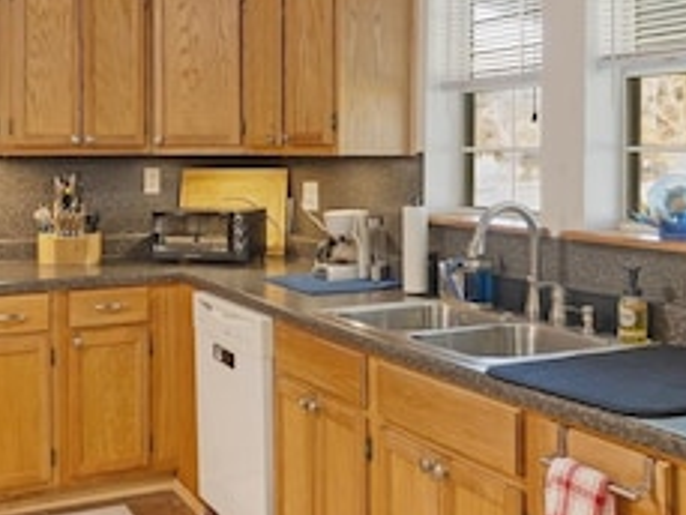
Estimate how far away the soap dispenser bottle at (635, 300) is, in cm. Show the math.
Opposite edges: (633, 266), (632, 344)
Physical span ~ 20.4 cm
Apparent span = sqrt((633 - 632)**2 + (344 - 266)**2) = 78 px
Focal length ~ 1000 px
Distance from the camera = focal length * physical span / apparent span = 1000 * 20.4 / 78 = 261.5 cm
